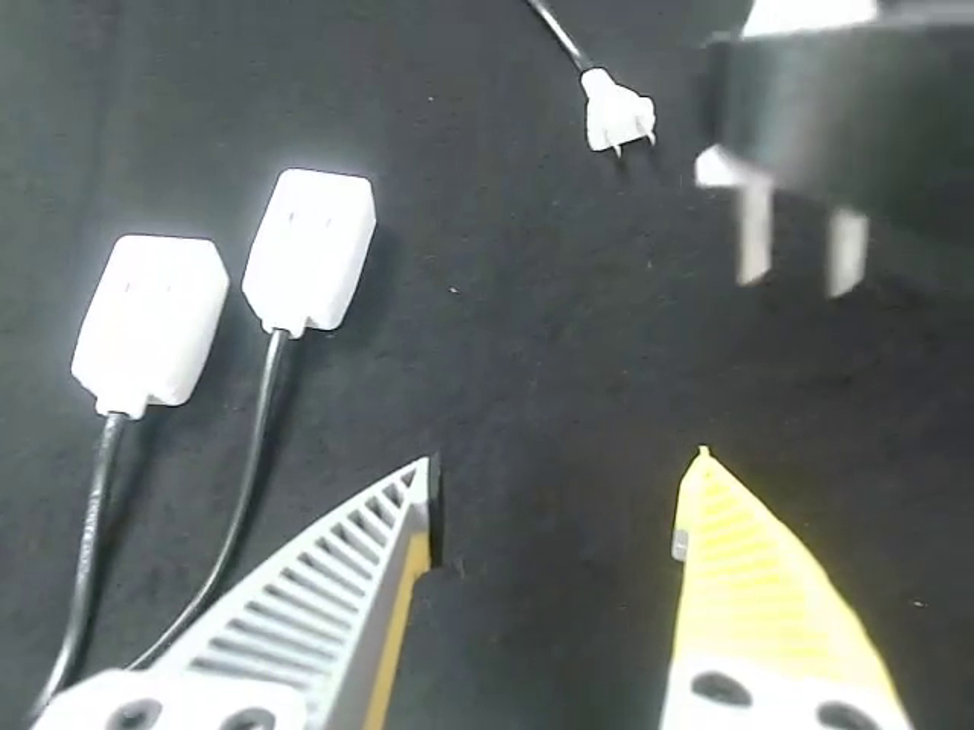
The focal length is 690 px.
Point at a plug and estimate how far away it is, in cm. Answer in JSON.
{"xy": [146, 333], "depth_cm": 19.5}
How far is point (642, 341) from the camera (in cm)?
21.8
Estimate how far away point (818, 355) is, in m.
0.218
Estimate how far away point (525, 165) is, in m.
0.252
